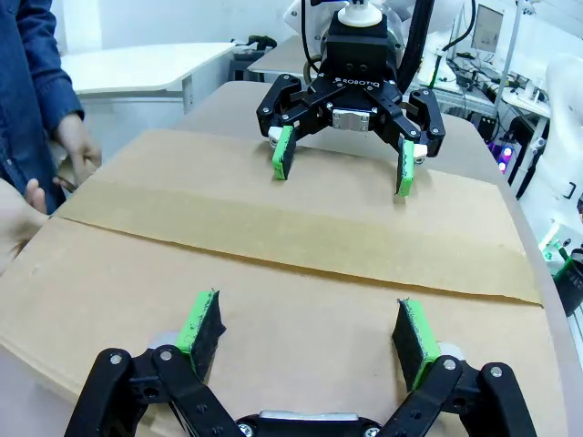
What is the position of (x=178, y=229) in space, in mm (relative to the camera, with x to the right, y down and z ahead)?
(-69, -3, 181)

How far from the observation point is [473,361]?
12.7 cm

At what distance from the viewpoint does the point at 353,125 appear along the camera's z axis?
0.745 ft

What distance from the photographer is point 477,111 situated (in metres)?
1.033

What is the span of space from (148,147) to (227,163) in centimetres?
7.8

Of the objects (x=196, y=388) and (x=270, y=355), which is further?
(x=270, y=355)

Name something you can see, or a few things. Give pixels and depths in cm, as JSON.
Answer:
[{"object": "tape", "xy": [301, 231], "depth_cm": 18.4}]

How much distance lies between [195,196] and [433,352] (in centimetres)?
16.6

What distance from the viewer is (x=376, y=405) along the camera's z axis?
0.114 metres

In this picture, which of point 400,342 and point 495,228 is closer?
point 400,342

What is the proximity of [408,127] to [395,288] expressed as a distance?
0.114m

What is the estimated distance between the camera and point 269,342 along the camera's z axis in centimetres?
13.4

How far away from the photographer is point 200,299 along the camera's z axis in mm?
125

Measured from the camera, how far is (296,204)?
0.662ft

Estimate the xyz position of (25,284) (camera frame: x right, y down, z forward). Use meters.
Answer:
(-0.152, 0.027, 0.138)

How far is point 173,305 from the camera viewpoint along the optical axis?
142 millimetres

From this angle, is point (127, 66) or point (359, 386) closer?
point (359, 386)

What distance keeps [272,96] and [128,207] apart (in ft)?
0.411
